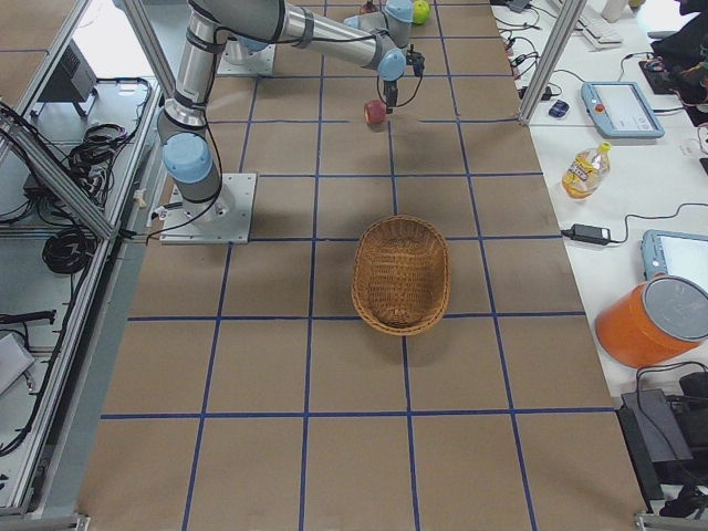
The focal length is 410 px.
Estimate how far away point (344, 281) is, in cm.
110.7
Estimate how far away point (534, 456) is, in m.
0.896
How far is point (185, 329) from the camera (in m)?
1.050
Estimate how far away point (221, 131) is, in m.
1.392
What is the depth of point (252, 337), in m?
1.038
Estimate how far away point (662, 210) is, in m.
1.316
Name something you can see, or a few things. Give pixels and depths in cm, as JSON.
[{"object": "orange juice bottle", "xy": [587, 168], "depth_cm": 124.4}, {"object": "black power adapter", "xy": [600, 236], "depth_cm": 125.4}, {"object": "dark checkered pouch", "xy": [559, 108], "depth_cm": 151.9}, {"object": "aluminium frame post", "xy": [563, 22], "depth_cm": 110.4}, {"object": "orange cylinder container", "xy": [652, 321], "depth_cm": 92.1}]
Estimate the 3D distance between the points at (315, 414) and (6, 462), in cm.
135.3
